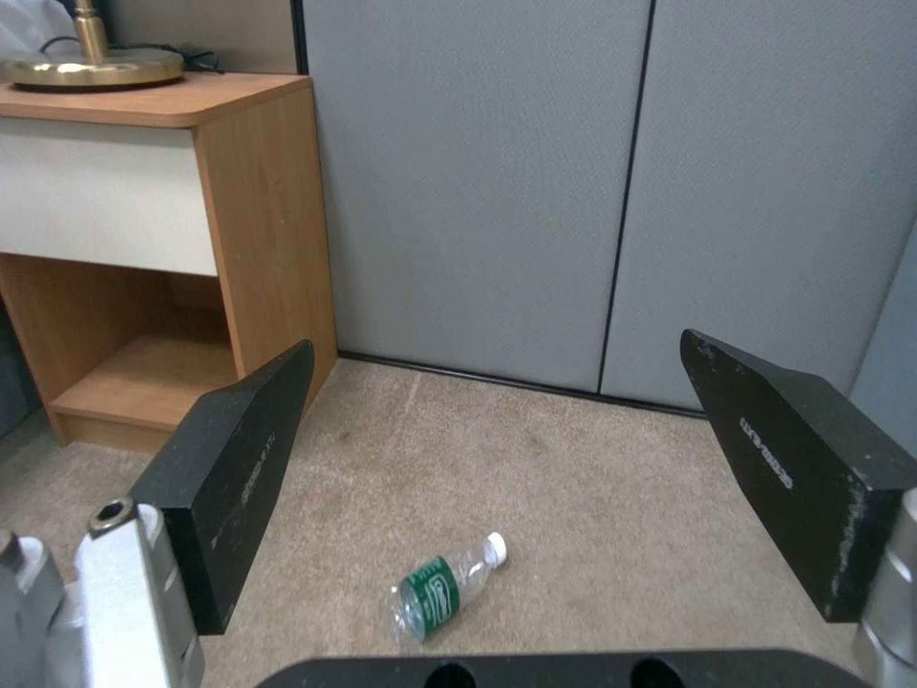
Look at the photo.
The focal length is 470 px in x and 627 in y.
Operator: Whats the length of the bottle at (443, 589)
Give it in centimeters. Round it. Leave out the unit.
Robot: 18
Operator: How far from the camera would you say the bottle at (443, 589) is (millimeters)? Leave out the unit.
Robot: 564
